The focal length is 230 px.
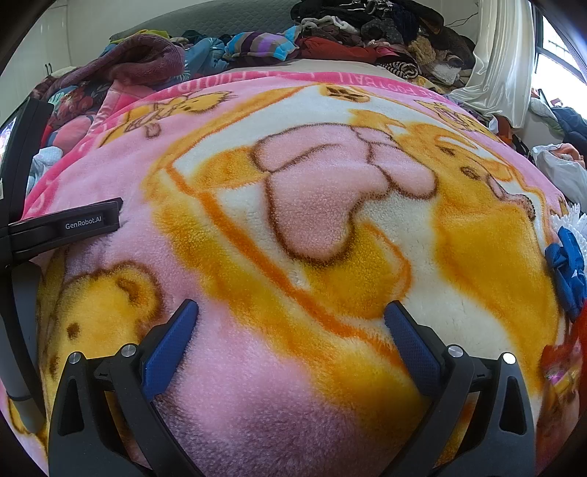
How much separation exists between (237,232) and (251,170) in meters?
0.06

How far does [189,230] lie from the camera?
0.12 metres

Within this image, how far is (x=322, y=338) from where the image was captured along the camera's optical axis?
0.295ft

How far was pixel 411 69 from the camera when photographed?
3.182 feet

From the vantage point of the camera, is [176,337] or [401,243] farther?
[401,243]

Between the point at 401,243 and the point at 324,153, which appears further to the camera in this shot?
the point at 324,153

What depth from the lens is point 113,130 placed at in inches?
10.05

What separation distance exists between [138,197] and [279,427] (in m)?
0.17

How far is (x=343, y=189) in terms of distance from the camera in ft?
0.44

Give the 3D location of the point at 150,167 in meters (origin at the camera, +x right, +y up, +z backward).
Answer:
(-0.129, 0.067, -0.167)

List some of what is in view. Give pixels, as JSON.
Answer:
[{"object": "white curtain", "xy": [495, 72]}, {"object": "plastic bag", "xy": [560, 165]}, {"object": "crumpled blue scrap", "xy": [567, 271]}]

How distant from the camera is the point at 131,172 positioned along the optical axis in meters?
0.17

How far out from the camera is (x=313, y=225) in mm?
118

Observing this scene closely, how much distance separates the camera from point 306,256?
11.0 centimetres

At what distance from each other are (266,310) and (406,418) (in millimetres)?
84

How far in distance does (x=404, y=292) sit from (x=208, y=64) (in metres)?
0.92

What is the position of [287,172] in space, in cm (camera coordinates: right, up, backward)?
(-0.3, 4.6, -14.7)

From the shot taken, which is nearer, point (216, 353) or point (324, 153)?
point (216, 353)
